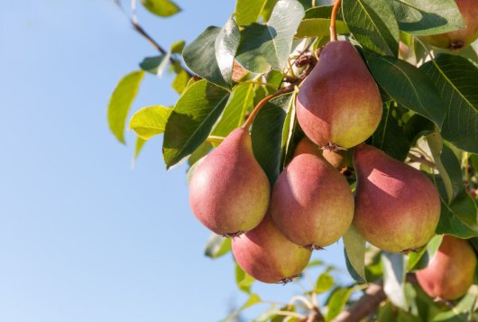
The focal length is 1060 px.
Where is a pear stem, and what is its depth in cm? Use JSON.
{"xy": [264, 103], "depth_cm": 87.9}
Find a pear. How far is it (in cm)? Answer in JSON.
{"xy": [311, 199], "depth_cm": 77.8}
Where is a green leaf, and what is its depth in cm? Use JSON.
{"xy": [270, 134], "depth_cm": 87.2}
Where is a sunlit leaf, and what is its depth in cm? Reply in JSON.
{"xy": [192, 120], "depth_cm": 89.3}
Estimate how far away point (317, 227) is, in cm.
77.6
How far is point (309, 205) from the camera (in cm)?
77.7
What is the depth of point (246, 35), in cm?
83.8
